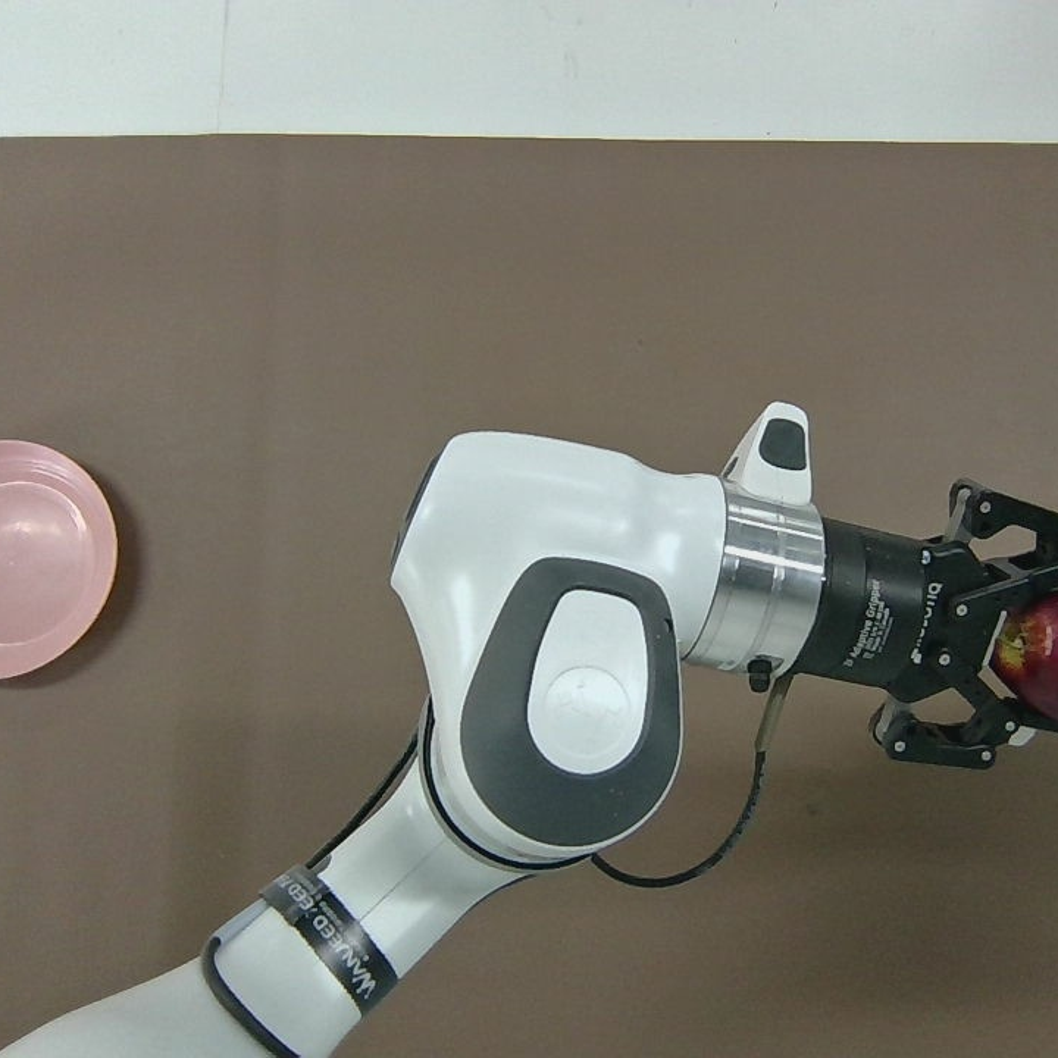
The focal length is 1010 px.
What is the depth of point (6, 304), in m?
0.900
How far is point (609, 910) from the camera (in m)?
0.836
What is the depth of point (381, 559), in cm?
87.6
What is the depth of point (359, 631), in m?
0.864
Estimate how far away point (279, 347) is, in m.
0.897
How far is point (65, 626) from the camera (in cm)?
85.3
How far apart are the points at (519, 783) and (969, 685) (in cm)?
24.1
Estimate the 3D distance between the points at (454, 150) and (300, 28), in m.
0.193
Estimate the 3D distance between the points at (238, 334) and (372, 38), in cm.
30.9
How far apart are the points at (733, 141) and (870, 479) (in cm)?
33.9
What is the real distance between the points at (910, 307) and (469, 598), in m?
0.641
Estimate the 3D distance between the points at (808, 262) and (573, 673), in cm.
64.0
